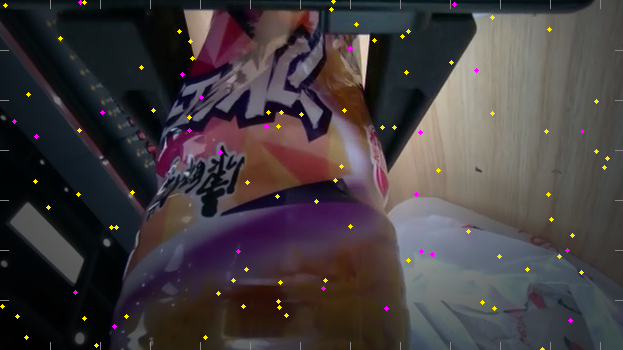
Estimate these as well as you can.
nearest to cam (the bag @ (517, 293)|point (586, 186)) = Point (586, 186)
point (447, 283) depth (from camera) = 10.6 inches
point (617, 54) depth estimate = 6.0 inches
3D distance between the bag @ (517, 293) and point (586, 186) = 4.1 inches
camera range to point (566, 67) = 6.9 inches
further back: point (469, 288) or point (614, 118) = Point (469, 288)
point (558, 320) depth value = 9.1 inches
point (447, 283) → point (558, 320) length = 3.0 inches
